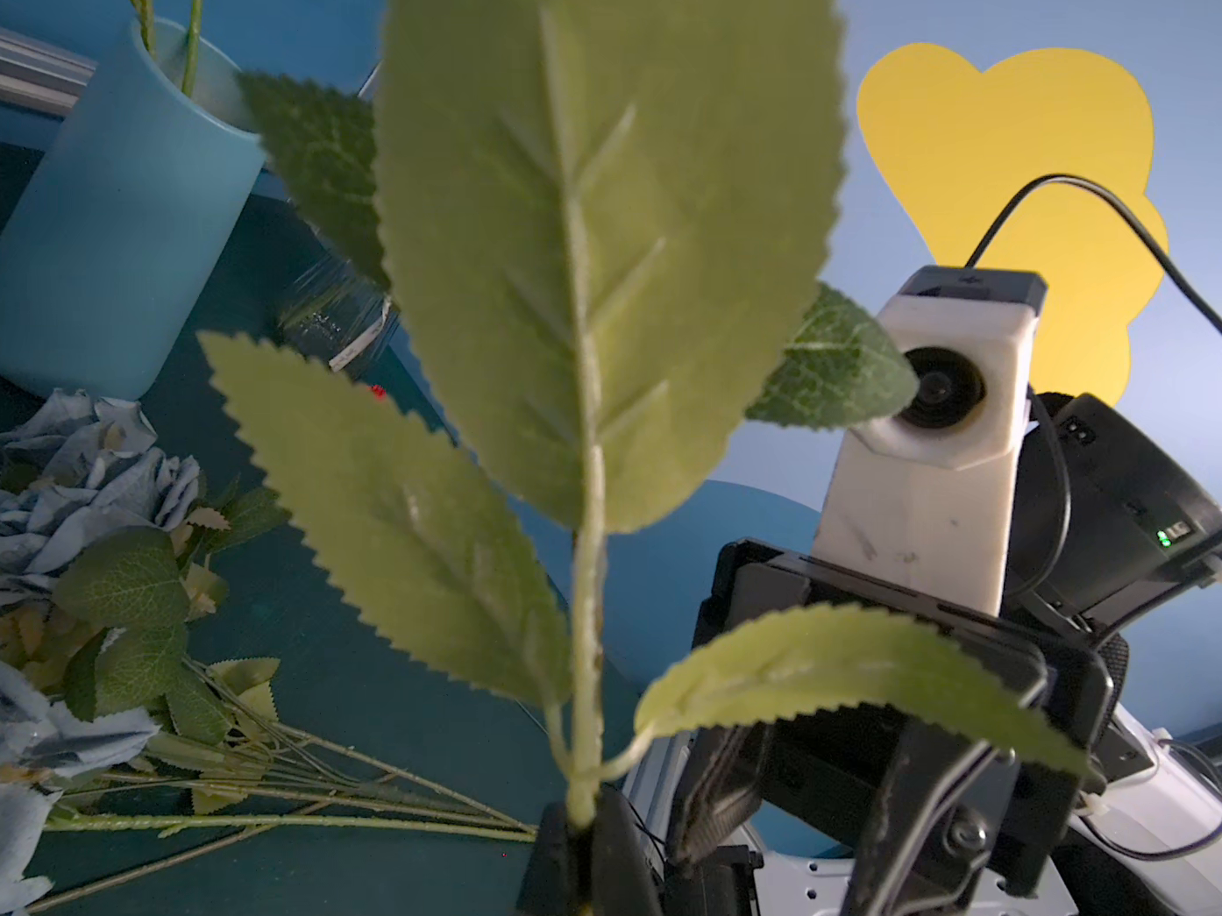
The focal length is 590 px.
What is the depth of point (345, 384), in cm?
7.7
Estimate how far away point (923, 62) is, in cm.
50.4
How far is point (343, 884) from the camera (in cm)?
35.5
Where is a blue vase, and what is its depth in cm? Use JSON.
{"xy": [131, 202], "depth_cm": 29.4}
